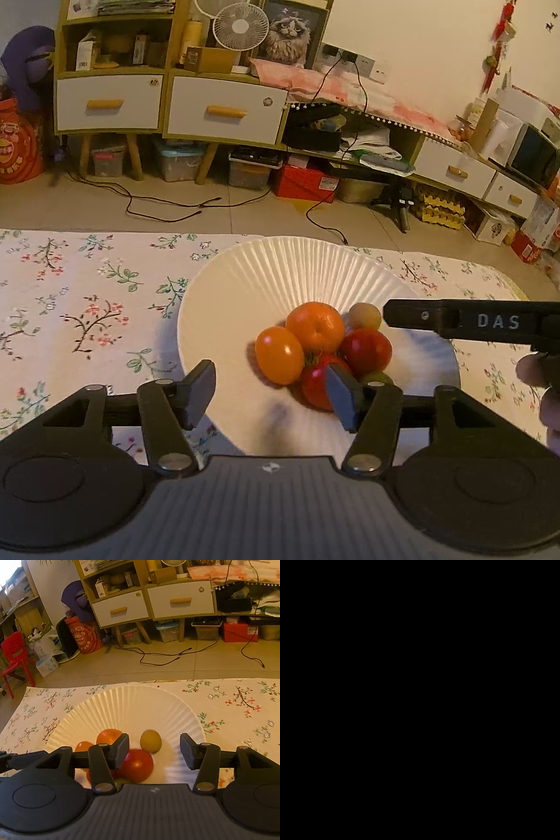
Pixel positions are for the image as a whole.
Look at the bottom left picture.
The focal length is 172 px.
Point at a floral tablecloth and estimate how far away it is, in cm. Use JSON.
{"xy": [270, 715], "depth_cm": 19.6}
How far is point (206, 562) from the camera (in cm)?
82.0
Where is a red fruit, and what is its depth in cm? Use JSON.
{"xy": [137, 765], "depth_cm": 16.7}
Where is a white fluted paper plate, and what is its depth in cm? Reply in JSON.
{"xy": [132, 701], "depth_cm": 24.4}
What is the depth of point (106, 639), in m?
1.188
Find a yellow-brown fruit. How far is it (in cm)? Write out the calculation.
Location: (150, 741)
Opposite edges: (141, 736), (161, 746)
Size in the image = √((161 - 141)² + (746 - 736)²) = 22 px
Actual size ≈ 2.6 cm
Depth = focal length · actual size / size in the image = 172 · 2.6 / 22 = 20.3 cm
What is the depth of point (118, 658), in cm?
112.6
